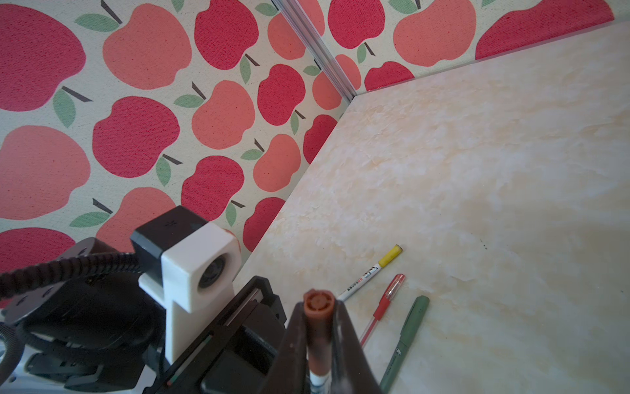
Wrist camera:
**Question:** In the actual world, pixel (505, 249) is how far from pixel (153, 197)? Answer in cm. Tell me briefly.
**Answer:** The distance is about 69.9 centimetres.

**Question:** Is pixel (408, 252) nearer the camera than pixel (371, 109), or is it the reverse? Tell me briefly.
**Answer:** Pixel (408, 252) is closer.

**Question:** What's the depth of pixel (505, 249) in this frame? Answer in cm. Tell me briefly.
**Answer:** Close to 25.6 centimetres.

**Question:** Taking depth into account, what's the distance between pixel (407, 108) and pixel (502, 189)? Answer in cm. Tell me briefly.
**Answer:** Close to 30.2 centimetres.

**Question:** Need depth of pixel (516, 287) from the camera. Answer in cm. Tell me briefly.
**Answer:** It's roughly 23.3 centimetres from the lens.

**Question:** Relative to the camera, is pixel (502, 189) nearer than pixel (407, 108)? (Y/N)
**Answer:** Y

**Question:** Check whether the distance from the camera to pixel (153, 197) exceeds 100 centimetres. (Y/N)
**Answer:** N

